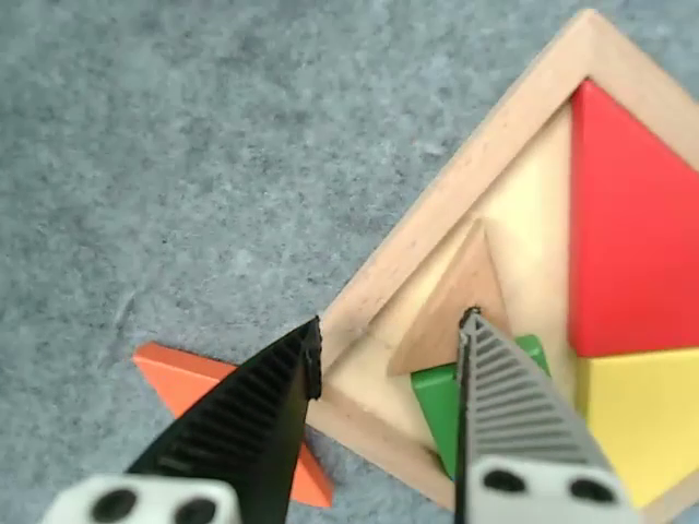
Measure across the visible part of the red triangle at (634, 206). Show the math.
True size ≈ 5.7 cm
Endpoints: (634, 118), (634, 352)
Size in the image = 352 - 118 = 234 px
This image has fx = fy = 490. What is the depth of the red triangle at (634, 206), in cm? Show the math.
Depth = focal length × true size / size in the image = 490 × 5.7 / 234 = 11.9 cm
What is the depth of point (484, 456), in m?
0.08
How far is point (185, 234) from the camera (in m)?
0.13
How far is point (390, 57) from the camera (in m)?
0.11
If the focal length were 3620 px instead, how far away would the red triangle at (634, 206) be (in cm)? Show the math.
Depth = focal length × true size / size in the image = 3620 × 5.7 / 234 = 88.2 cm
